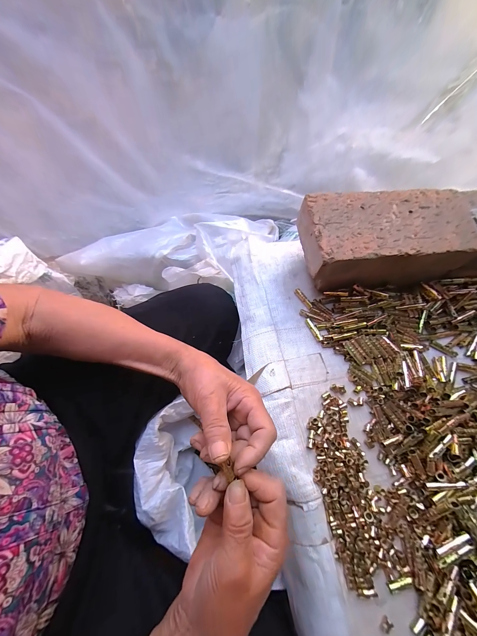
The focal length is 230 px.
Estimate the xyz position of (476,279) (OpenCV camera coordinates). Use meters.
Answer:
(0.397, -0.063, 0.373)

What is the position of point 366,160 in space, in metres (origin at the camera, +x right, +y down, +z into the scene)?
(0.242, -0.293, 0.436)

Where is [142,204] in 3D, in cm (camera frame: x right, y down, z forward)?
(-22.4, -26.4, 55.4)

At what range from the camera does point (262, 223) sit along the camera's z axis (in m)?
0.659

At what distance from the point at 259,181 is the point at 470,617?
66.0 cm

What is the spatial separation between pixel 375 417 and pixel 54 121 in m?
0.610

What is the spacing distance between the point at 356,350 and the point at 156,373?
27.8 centimetres

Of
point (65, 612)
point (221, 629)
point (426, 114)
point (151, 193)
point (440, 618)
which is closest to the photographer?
point (221, 629)

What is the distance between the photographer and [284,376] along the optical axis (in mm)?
318

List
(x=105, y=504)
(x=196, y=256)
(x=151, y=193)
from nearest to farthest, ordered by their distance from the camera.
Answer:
(x=105, y=504)
(x=151, y=193)
(x=196, y=256)

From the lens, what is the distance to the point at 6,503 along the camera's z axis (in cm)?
17.6

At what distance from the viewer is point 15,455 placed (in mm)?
195

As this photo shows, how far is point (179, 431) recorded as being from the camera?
41.3 cm

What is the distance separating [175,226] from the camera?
0.673 m

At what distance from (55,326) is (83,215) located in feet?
1.409

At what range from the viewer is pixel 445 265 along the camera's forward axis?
0.336m

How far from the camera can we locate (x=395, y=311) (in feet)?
1.219

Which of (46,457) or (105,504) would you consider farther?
(105,504)

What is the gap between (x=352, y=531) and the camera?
24.6cm

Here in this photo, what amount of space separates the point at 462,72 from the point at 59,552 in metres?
0.705

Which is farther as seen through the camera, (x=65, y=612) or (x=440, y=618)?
(x=65, y=612)

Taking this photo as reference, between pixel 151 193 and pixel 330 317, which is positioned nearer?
pixel 330 317

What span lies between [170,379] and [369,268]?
302 mm
